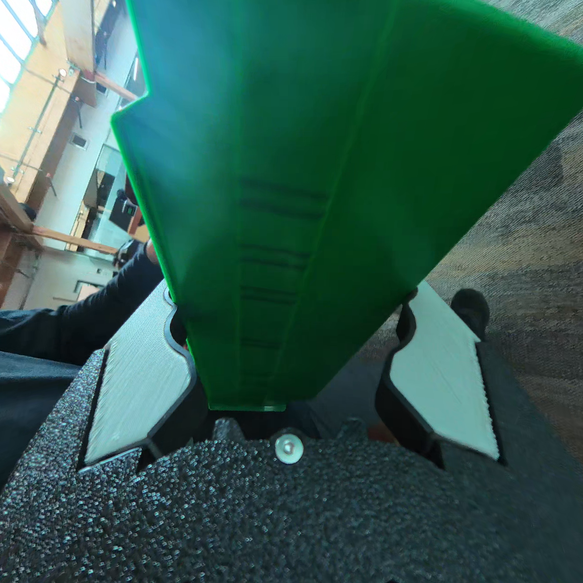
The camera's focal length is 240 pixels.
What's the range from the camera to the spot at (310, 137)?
About 6.1 cm from the camera.

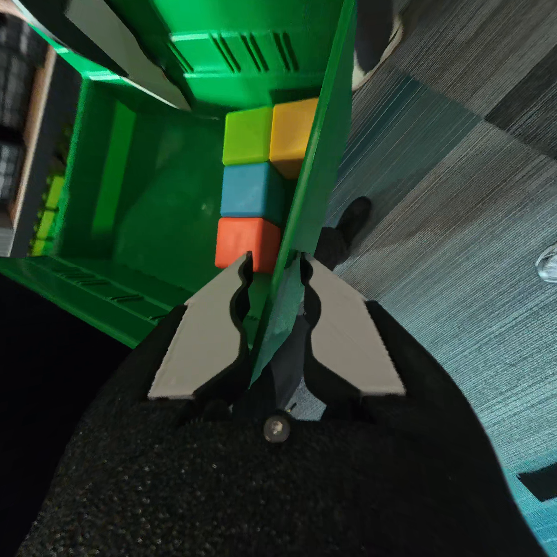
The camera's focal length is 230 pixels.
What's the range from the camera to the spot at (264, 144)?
About 17.3 cm from the camera.

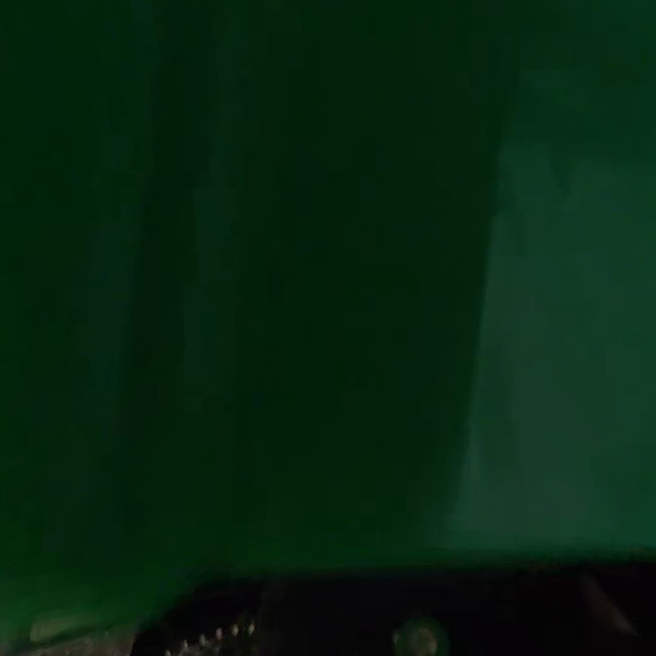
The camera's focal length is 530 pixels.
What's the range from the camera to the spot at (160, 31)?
About 8.7 cm from the camera.

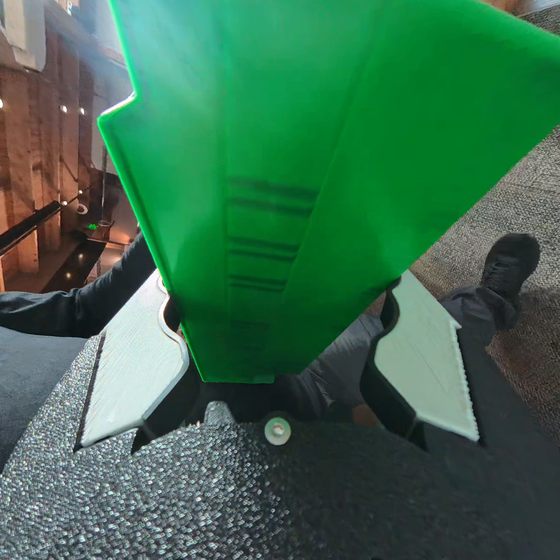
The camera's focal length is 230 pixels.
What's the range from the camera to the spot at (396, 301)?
About 9.6 cm from the camera.

